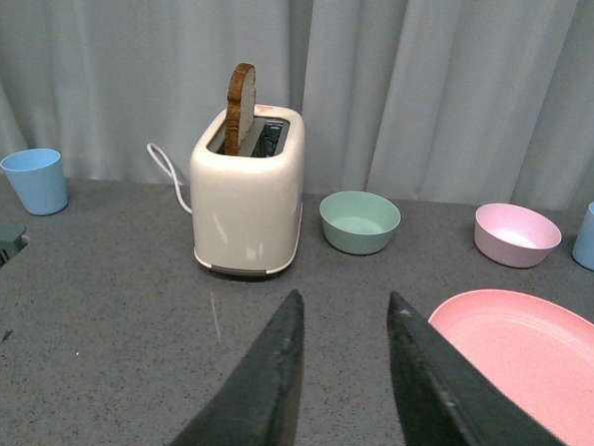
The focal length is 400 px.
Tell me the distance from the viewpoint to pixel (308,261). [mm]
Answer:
About 558 millimetres.
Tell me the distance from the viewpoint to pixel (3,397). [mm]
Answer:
About 365 millimetres.
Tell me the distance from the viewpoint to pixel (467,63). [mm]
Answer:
About 596 millimetres.
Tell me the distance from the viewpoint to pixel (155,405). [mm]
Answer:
About 364 millimetres.
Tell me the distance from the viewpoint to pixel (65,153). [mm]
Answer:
About 722 millimetres.
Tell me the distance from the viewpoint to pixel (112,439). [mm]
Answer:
About 336 millimetres.
